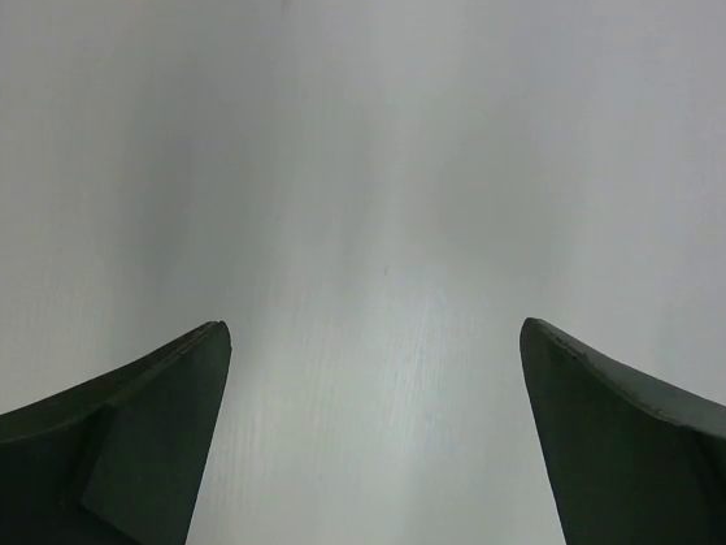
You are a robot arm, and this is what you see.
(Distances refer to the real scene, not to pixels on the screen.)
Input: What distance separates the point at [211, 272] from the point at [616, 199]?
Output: ~33.1 cm
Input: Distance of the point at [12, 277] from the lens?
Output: ~31.5 cm
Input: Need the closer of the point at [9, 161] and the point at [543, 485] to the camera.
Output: The point at [9, 161]
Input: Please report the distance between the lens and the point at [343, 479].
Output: ~37.6 cm
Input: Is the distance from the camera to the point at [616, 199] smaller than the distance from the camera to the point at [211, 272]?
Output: No
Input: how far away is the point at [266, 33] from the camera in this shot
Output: ~34.5 cm
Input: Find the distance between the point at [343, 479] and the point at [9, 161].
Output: ~30.7 cm
